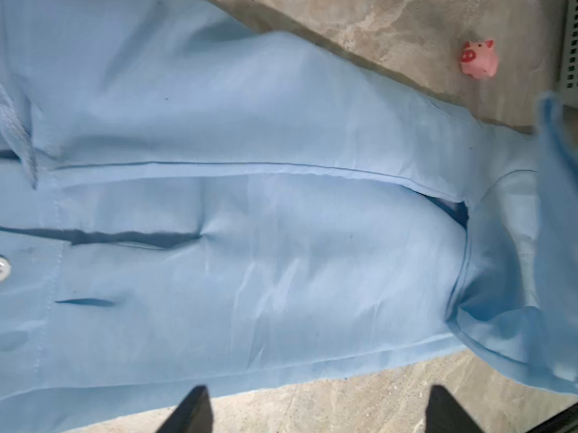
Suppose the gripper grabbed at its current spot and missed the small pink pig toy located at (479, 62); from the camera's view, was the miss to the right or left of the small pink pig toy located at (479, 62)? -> Left.
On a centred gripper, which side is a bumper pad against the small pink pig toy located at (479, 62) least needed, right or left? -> Left.
